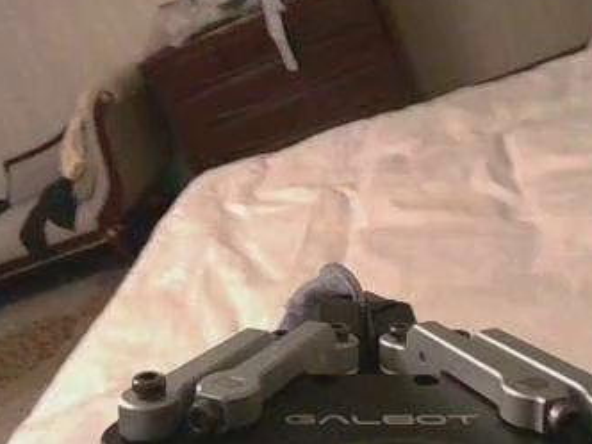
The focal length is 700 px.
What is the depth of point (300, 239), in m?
1.207
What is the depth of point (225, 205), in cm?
157.2
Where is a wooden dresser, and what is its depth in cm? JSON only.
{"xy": [222, 86], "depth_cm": 327.4}
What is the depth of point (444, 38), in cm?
360.9
